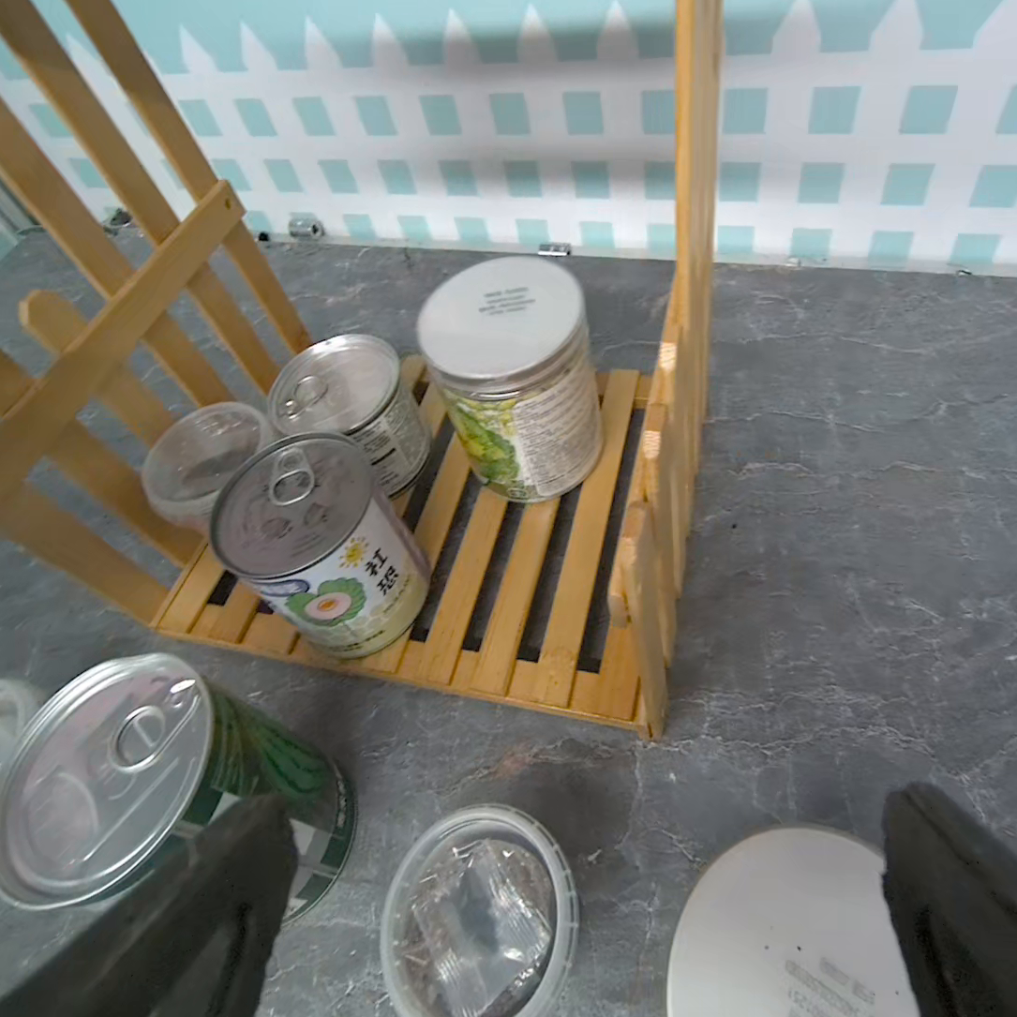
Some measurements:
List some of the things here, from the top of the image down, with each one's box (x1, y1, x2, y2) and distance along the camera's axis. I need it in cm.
- white lidded can: [417, 257, 604, 502], 30.5 cm
- silver tin can: [268, 334, 431, 496], 36.1 cm
- clear plastic container: [142, 402, 277, 531], 33.7 cm
- silver tin can: [211, 434, 430, 659], 28.1 cm

